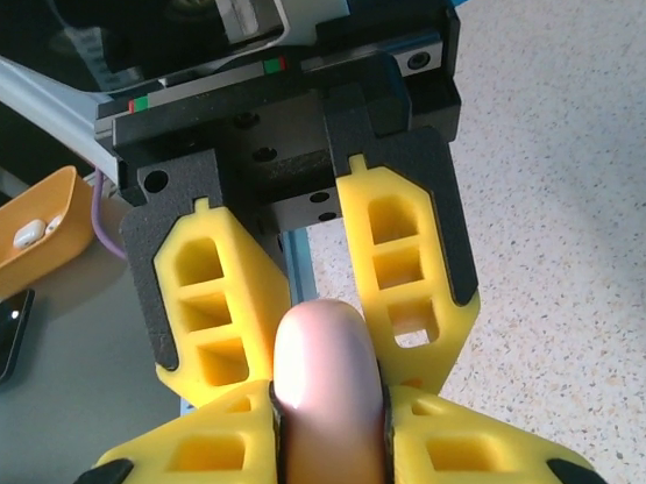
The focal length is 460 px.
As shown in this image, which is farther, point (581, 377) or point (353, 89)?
point (581, 377)

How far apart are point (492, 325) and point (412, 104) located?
289 mm

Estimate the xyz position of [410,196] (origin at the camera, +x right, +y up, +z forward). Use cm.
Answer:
(1.9, 1.0, 9.8)

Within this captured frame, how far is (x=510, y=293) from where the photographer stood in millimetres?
375

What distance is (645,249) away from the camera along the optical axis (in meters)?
0.343

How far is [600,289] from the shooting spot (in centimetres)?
34.4

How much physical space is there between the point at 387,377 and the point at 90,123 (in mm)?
375

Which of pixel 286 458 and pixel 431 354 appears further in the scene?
pixel 431 354

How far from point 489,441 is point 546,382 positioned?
1.007 feet

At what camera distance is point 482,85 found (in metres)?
0.514

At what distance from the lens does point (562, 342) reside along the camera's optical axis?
33.7 centimetres

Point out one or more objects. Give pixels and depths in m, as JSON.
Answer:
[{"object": "case", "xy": [324, 364], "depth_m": 0.079}]

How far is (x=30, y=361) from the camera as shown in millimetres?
631

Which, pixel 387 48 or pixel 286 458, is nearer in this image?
pixel 286 458

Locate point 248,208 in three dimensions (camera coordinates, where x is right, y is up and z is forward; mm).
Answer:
(-20, 9, 123)

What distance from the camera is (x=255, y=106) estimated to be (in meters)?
0.106

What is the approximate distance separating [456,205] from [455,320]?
0.025 meters

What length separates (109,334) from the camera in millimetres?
584
